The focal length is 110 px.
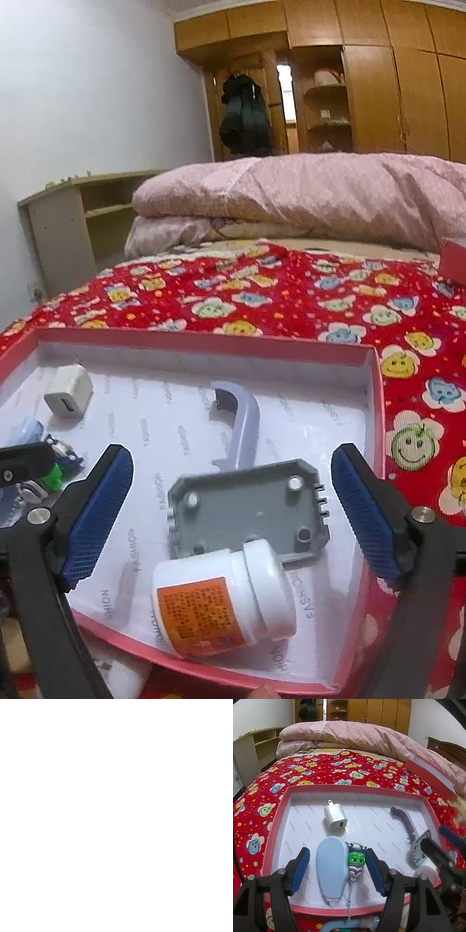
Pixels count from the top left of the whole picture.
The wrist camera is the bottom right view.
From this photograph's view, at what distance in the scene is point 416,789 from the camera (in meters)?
0.308

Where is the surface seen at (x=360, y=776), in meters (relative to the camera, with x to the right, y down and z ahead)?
(0.029, -0.098, 0.266)

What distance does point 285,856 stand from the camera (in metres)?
0.124

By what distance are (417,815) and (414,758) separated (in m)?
0.472

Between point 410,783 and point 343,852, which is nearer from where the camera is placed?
point 343,852

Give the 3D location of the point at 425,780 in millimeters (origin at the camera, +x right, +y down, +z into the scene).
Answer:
(332, -151, 370)

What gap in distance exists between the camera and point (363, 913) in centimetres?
7.6

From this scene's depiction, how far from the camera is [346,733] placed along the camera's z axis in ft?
1.823

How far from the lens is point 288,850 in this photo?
129mm

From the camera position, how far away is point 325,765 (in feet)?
1.062

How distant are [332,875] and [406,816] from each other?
156 mm

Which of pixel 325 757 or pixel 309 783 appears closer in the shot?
pixel 309 783

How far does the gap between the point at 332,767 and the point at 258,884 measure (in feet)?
1.107

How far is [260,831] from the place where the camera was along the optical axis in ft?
0.444

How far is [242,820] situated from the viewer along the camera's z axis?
138 mm

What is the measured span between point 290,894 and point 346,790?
167mm

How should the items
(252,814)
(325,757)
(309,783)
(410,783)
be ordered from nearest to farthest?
(252,814) → (309,783) → (410,783) → (325,757)

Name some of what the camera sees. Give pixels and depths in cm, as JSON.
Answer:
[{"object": "shallow red box", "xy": [275, 828], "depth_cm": 12.0}, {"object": "white plug-in charger", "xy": [335, 818], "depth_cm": 14.3}, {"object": "red flowered blanket", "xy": [323, 774], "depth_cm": 26.8}, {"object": "pale blue oval case", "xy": [331, 869], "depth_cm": 11.0}]
